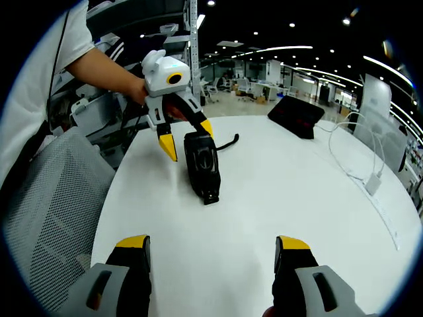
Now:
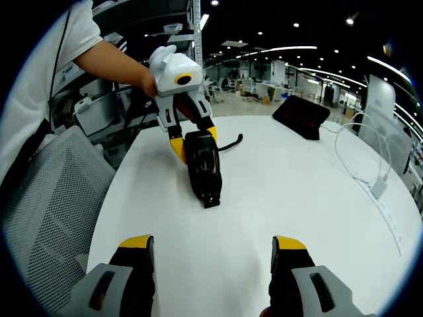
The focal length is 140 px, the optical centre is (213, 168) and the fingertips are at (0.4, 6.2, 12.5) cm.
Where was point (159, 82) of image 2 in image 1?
[151, 82]
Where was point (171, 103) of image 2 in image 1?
[160, 103]
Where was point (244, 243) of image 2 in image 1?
[243, 242]
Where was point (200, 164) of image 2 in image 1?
[200, 162]
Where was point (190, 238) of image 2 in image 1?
[191, 235]
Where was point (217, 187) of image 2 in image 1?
[216, 185]
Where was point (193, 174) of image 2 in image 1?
[193, 172]
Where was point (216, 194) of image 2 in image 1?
[216, 191]
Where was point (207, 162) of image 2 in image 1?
[207, 161]
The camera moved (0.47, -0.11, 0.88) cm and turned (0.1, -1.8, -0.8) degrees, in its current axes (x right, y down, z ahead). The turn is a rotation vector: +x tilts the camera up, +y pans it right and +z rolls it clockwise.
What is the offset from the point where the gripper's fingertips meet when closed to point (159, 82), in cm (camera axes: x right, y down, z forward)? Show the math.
Match in image 1: (151, 82)
Lens distortion: too large to triangulate
Depth ≈ 17.5 cm
Right of the camera ≈ -8.4 cm
Down from the camera ≈ -13.4 cm
Offset = (right, down, depth) − fingertips = (-8.4, -13.4, 17.5) − (0.4, 6.2, 12.5) = (-8.8, -19.6, 5.0) cm
Between the fingers? no
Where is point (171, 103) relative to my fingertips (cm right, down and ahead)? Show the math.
Match in image 1: (160, 103)
Lens distortion: too large to triangulate
Depth ≈ 21.6 cm
Right of the camera ≈ -7.3 cm
Down from the camera ≈ -11.3 cm
Offset = (right, down, depth) − fingertips = (-7.3, -11.3, 21.6) − (0.4, 6.2, 12.5) = (-7.7, -17.5, 9.1) cm
Between the fingers? no
